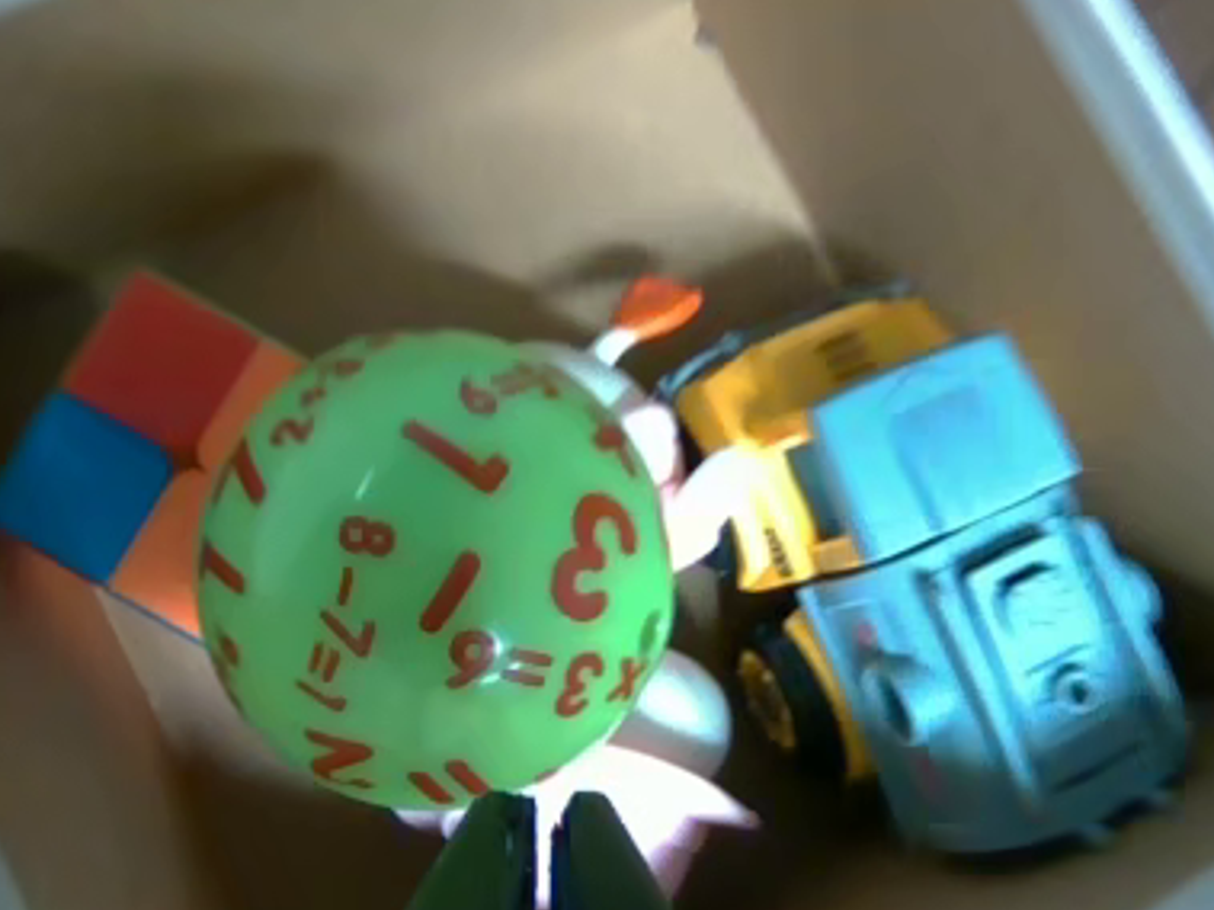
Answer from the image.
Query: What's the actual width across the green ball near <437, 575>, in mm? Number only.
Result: 57
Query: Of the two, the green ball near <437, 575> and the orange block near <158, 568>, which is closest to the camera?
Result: green ball
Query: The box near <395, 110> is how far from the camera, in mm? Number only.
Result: 222
